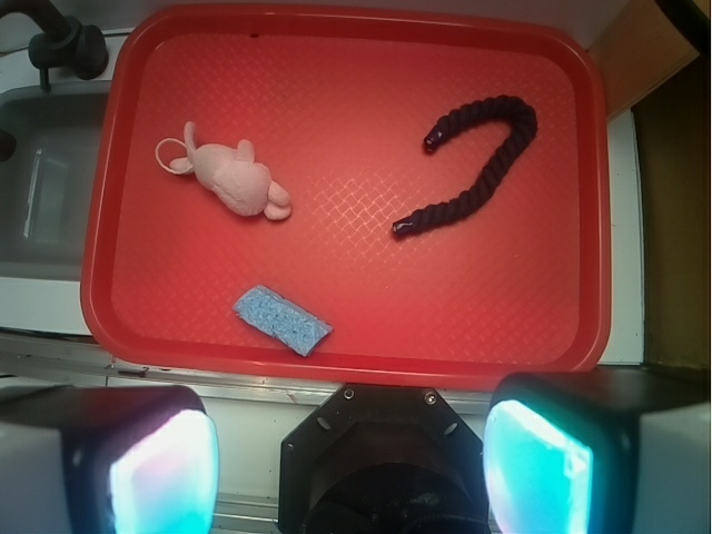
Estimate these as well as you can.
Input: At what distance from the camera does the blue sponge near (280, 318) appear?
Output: I'd estimate 276mm.
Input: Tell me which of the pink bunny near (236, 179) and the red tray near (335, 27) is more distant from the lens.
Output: The red tray is further away.
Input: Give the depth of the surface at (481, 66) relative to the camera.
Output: The camera is 311mm from the surface at (481, 66).
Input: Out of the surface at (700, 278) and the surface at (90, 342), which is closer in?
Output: The surface at (700, 278) sits closer.
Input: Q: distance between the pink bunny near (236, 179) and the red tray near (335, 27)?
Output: 169mm
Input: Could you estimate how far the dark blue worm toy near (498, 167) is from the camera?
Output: Its depth is about 293mm.
